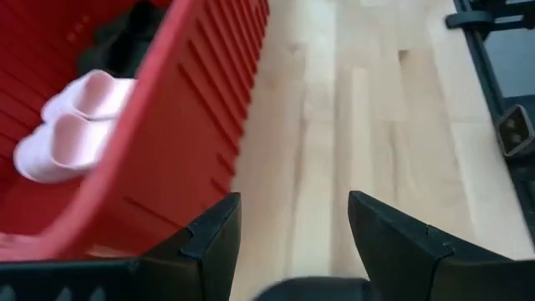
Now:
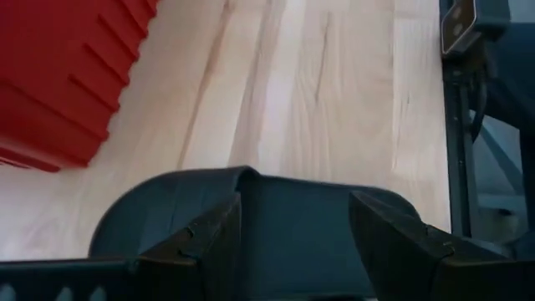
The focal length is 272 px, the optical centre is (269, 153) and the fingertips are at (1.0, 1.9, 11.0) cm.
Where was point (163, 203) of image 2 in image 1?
out of view
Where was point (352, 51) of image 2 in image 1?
[419, 156]
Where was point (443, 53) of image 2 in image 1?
[505, 155]
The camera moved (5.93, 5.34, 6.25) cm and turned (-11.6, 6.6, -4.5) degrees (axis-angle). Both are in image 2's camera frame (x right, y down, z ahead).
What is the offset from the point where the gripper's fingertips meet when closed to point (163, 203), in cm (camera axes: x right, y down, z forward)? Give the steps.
Same point in image 1: out of view, so can't triangulate
Estimated depth ≈ 18.8 cm
Right of the camera = (x − centre x) × depth ÷ focal length = (163 − 269) × 18.8 ÷ 272 = -7.3 cm
Down from the camera = (y − centre y) × depth ÷ focal length = (203 − 153) × 18.8 ÷ 272 = 3.5 cm
Offset = (right, down, depth) − fingertips = (-7.3, 3.5, 18.8) − (1.0, 1.9, 11.0) = (-8.3, 1.6, 7.8) cm
Between the fingers? no
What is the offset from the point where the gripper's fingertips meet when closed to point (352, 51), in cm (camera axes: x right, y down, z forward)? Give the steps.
Same point in image 1: (419, 156)
Lens distortion: small
Without the rotation = (419, 156) rotated by (11.6, -6.6, 4.5) degrees = (384, 112)
Parallax in y = 112 − 51 = 61 px
Pixels from centre = 112 − 153 = -41 px
Depth = (focal length × move down − pixels from centre × move ahead) ÷ parallax = (272 × 5.34 − (-41) × 6.25) ÷ 61 = (1452.48 − (-256.25)) ÷ 61 = 1708.73 ÷ 61 = 28.0 cm
Right of the camera = (x − centre x) × depth ÷ focal length = (352 − 269) × 28.0 ÷ 272 = 8.5 cm
Down from the camera = (y − centre y) × depth ÷ focal length = (51 − 153) × 28.0 ÷ 272 = -10.5 cm
Offset = (right, down, depth) − fingertips = (8.5, -10.5, 28.0) − (1.0, 1.9, 11.0) = (7.5, -12.4, 17.0) cm
Between the fingers? no
